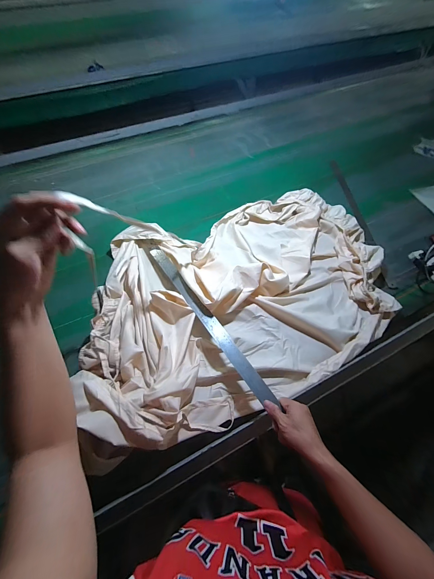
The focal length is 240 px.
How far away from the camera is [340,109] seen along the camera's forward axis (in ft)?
4.201

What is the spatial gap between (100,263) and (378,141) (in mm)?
1343

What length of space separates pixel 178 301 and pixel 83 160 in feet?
2.750

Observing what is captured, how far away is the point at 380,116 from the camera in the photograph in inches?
48.21

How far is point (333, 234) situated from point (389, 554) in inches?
30.02

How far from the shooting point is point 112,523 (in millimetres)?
473

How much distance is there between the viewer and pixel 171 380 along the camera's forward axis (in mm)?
530

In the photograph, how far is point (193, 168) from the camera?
3.194ft

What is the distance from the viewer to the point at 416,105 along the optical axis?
1.209 metres

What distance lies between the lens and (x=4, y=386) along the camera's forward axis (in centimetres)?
30.5

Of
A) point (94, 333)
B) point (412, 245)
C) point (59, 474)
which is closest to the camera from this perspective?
point (59, 474)

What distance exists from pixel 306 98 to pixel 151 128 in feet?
2.735

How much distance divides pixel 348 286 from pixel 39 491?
31.26 inches

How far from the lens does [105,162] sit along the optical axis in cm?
99.6

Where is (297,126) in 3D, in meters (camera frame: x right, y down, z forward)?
(0.396, -0.804, 1.196)

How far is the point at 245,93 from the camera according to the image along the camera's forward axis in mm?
1796

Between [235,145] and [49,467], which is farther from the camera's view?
[235,145]

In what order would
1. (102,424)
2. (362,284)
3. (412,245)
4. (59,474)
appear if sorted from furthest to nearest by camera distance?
1. (412,245)
2. (362,284)
3. (102,424)
4. (59,474)

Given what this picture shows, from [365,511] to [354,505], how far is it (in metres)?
0.015

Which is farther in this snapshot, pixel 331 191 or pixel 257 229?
pixel 331 191

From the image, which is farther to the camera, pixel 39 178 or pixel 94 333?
pixel 39 178

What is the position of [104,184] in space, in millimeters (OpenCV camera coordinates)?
(-425, -397, 915)

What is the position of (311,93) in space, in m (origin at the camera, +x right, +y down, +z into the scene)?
(0.508, -1.051, 1.296)
